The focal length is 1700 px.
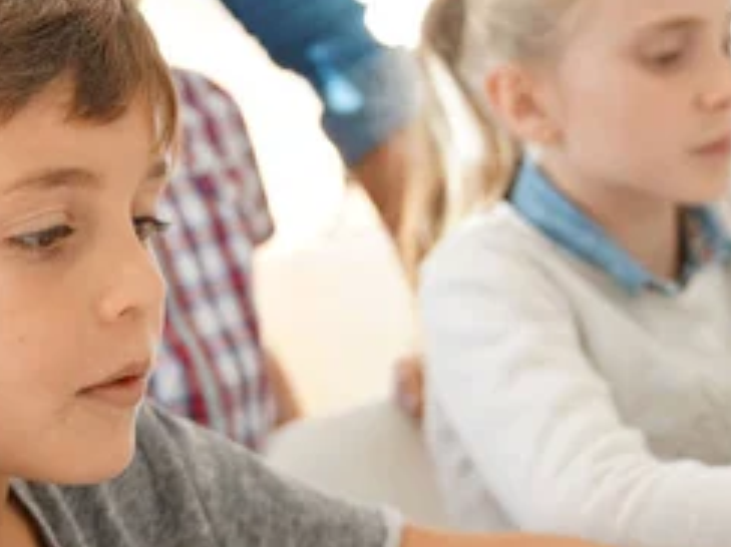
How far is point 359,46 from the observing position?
5.97 feet

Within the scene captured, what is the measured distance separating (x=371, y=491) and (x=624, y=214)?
304 millimetres

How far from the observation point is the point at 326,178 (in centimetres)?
503

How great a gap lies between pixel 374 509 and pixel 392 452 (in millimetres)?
321

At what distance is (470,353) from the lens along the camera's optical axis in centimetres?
120

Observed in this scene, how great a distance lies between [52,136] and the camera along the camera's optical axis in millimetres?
742

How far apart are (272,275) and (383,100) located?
2.12 metres

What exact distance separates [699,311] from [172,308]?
0.44 meters

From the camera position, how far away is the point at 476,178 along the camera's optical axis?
1.49 meters

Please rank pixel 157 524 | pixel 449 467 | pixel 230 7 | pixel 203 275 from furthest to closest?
pixel 230 7
pixel 203 275
pixel 449 467
pixel 157 524

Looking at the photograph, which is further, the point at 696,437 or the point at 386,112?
the point at 386,112

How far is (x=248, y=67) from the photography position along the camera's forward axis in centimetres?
486

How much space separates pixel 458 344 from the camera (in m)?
1.21

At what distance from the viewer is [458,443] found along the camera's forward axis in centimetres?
128

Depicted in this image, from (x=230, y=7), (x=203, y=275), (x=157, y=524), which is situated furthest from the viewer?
(x=230, y=7)

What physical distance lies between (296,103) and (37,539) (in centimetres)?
421

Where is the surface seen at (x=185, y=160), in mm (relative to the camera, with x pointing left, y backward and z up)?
(165, -1554, 103)

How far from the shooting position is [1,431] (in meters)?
0.74

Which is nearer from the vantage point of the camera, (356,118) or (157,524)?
(157,524)

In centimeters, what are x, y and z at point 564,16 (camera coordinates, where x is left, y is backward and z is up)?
(-16, -136, 21)

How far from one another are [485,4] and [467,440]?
0.42 meters

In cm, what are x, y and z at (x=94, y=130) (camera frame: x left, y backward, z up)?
(12, -76, 6)

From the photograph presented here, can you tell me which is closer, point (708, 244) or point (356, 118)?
point (708, 244)
